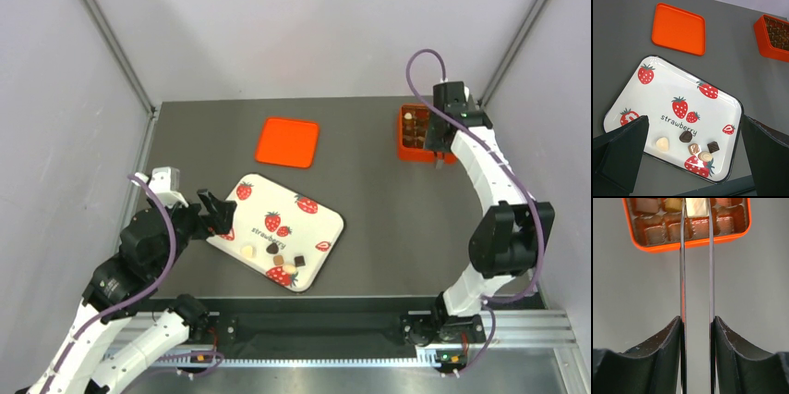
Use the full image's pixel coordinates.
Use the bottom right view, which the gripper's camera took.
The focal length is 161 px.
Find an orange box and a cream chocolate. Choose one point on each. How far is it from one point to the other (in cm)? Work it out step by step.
Orange box: pixel (694, 243), depth ≈ 24.5 cm
Cream chocolate: pixel (697, 207), depth ≈ 14.9 cm
Gap across the image ≈ 0.8 cm
Depth gap = 24.5 − 14.9 = 9.6 cm
Total distance = √(gap across the image² + depth gap²) = √(0.8² + 9.6²) = 9.6 cm
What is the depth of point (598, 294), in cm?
29.1
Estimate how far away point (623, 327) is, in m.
0.307
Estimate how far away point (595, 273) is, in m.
0.283
